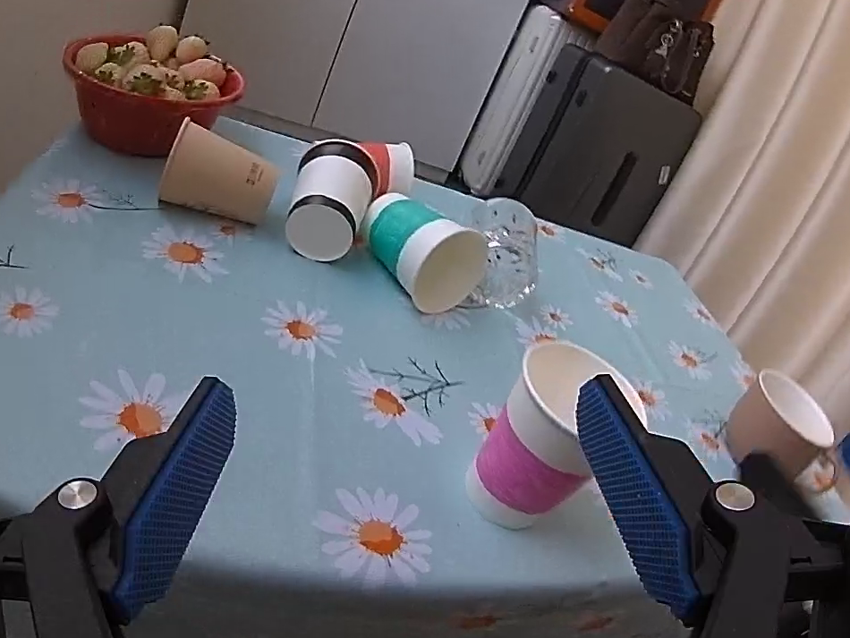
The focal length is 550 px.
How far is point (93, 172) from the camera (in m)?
0.413
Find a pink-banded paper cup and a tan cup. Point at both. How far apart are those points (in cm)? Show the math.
Pink-banded paper cup: pixel (529, 465), depth ≈ 25.4 cm
Tan cup: pixel (216, 174), depth ≈ 40.3 cm
Difference in the image plane ≈ 26.3 cm
Depth difference = 40.3 − 25.4 = 14.9 cm
Straight-line distance = √(difference in the image plane² + depth difference²) = √(26.3² + 14.9²) = 30.2 cm
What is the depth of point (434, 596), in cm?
23.2
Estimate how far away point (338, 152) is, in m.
0.472
